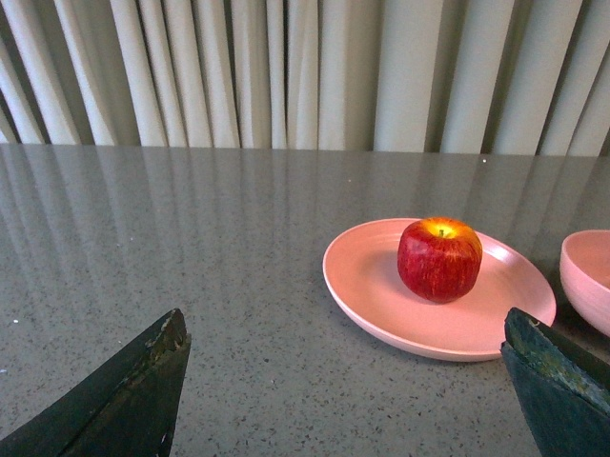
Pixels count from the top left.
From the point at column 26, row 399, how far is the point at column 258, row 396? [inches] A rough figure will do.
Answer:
6
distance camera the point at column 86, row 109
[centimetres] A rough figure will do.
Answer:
74
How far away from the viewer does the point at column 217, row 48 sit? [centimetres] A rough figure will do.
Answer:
65
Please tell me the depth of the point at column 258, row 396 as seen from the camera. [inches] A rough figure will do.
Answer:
10
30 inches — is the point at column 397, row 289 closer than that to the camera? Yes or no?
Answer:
yes
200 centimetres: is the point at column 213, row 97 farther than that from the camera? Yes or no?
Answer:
no
